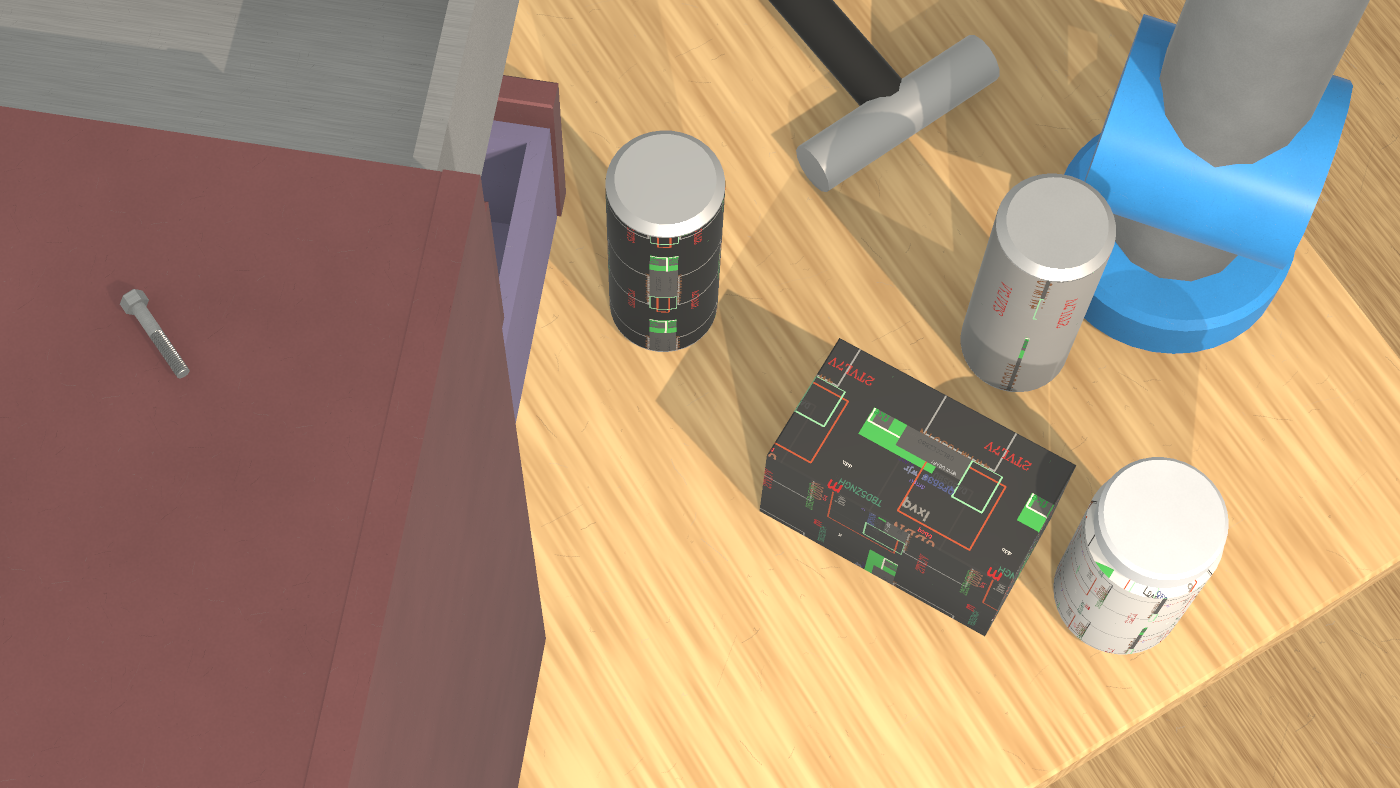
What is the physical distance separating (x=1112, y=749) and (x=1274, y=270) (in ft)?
2.276

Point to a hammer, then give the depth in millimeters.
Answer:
[877,90], 1170 millimeters

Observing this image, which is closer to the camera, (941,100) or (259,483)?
(259,483)

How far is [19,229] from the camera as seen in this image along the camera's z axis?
2.130 ft

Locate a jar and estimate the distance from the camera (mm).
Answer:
[1140, 555], 985 mm

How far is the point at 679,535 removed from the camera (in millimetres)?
1103

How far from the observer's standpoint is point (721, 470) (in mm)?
1116

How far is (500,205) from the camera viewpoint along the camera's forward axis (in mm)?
1008

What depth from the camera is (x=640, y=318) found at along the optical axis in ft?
3.620

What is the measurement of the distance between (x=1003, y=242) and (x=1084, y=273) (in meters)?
0.038

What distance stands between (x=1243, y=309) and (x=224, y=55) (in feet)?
1.759

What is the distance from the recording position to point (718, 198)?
1.024 m

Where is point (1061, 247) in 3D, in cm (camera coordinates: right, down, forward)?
(15.8, -6.4, 101.6)

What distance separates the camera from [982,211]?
117.2 cm

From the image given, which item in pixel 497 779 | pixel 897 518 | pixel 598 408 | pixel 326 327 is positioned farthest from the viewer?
pixel 598 408

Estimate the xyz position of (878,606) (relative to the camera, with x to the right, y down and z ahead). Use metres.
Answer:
(0.084, 0.100, 1.091)

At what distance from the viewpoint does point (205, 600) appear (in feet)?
1.998

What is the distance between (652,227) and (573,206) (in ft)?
0.521
